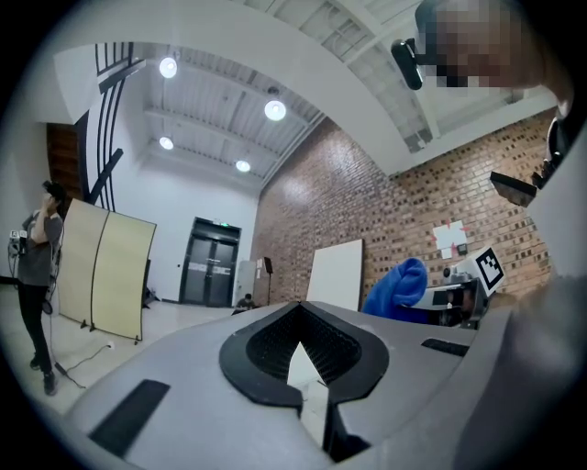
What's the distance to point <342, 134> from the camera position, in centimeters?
Roughly 250.1 cm.
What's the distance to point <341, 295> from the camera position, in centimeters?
Roughly 158.6 cm.
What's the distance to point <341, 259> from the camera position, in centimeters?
Roughly 183.6 cm.
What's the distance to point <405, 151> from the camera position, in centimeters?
Roughly 115.9 cm.
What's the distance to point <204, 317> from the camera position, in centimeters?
Roughly 302.3 cm.
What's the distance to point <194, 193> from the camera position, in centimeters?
Roughly 463.7 cm.
